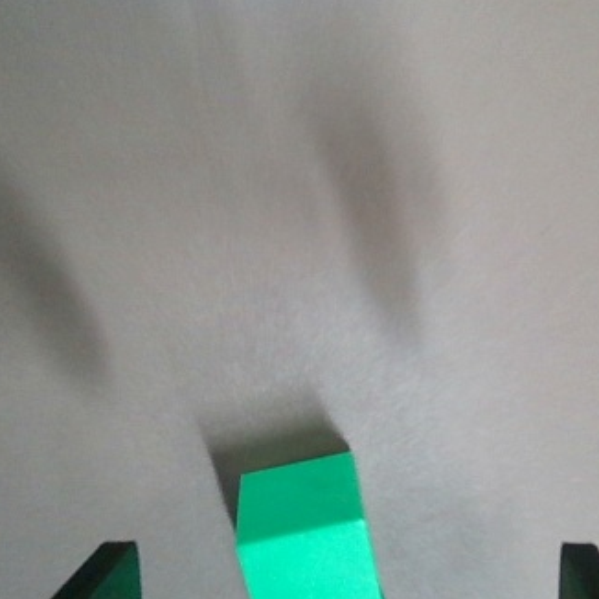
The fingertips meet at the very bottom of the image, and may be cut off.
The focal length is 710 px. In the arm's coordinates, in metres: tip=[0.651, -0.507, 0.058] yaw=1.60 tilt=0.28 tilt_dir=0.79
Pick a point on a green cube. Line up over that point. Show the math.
Green cube: pixel (304, 541)
Going straight down, the gripper lands at: (341, 540)
Gap right in the image ≈ -0.010 m
Gap up in the image ≈ 0.001 m
Image right, in the arm's axes = (cos(yaw), sin(yaw)) = (cos(1.60), sin(1.60)) = (-0.029, 1.000)
Image up, in the arm's axes = (-sin(yaw), cos(yaw)) = (-1.000, -0.029)
Move = gap right × image right + gap up × image up = -0.010 × (-0.029, 1.000) + 0.001 × (-1.000, -0.029) = (-0.001, -0.010) m
Target = tip + move = (0.651, -0.507) + (-0.001, -0.010) = (0.650, -0.517) m
Distance to move = √((-0.001)² + (-0.010)²) = 0.010 m
Lined up before the move (within 0.02 m)? 0.010 < 0.02, so yes
